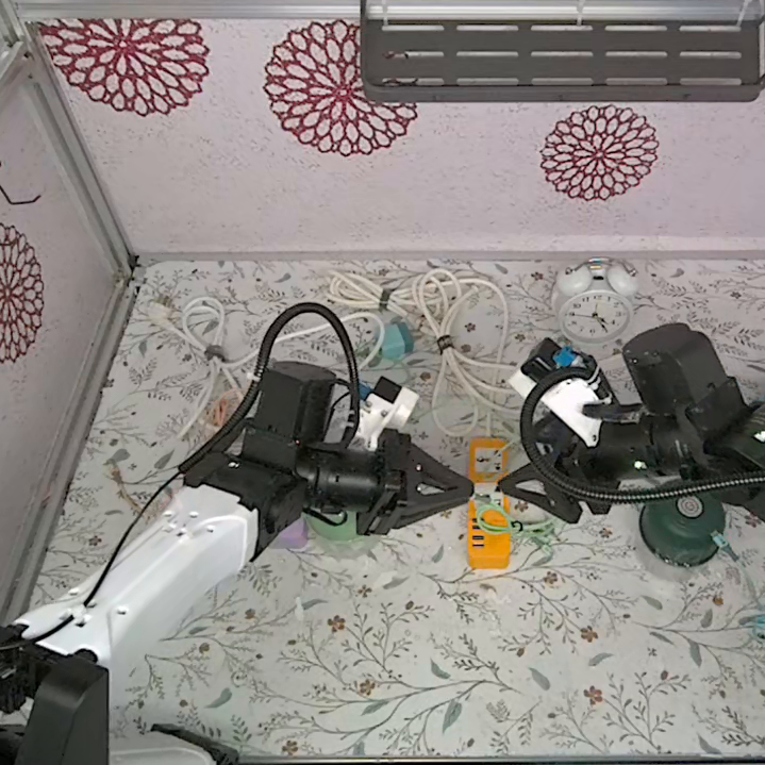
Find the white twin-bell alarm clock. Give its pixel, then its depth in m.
(594, 308), 1.076 m
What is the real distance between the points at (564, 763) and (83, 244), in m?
0.957
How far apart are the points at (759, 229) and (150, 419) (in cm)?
95.1
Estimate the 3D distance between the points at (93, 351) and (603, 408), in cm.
86.2
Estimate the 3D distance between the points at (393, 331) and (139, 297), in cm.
41.0
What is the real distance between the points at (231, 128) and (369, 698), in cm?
75.7
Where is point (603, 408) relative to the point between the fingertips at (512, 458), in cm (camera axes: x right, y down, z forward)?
7.1, -5.6, -9.4
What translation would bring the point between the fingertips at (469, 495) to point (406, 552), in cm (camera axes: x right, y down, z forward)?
-7.3, 10.1, 16.2
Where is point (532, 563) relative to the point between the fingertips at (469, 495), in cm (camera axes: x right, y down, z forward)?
7.4, 11.1, 15.5
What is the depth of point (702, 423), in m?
0.592
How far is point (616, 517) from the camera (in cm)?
95.8
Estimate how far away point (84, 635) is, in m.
0.455
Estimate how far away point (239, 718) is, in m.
0.817
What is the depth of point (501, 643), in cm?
86.6
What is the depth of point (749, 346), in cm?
113.3
